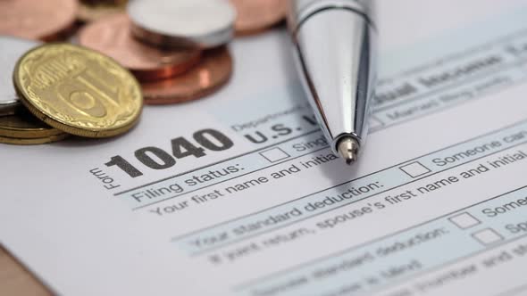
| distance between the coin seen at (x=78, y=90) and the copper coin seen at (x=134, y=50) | 0.016 m |
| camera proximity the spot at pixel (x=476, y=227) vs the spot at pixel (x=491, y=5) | The spot at pixel (x=476, y=227) |
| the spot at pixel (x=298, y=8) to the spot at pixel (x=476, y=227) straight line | 0.042 m |
